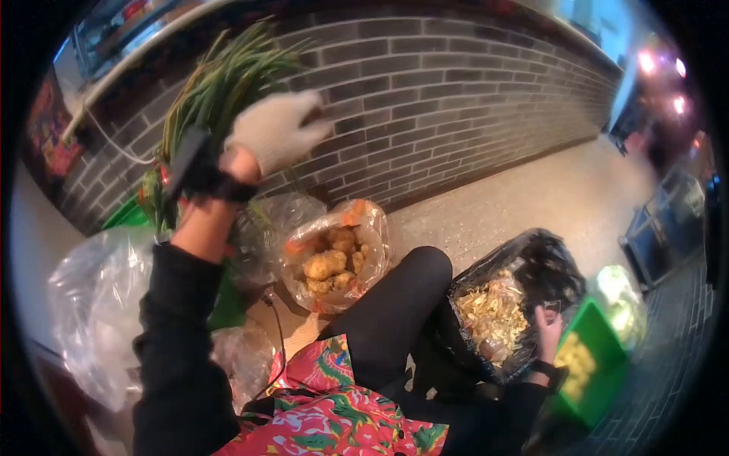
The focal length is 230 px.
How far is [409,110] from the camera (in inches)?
27.43

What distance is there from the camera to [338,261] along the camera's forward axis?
64.8 centimetres

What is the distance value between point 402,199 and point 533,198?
860 mm

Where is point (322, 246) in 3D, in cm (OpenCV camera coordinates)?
(-13.7, 4.5, 69.5)

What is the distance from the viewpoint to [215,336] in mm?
479

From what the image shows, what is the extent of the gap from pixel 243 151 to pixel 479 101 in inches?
35.85

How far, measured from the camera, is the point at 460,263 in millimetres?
1017

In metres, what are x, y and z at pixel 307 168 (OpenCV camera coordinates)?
(-0.205, -0.214, 0.766)

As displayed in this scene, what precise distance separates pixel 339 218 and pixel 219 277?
0.365 metres

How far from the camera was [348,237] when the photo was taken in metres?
0.702

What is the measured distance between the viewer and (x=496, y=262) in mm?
719

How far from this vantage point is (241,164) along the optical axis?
0.645ft

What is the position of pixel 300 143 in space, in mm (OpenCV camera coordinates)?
(-70, -92, 225)

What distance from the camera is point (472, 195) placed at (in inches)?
46.24

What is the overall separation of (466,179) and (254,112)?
3.881ft

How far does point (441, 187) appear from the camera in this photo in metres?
1.152
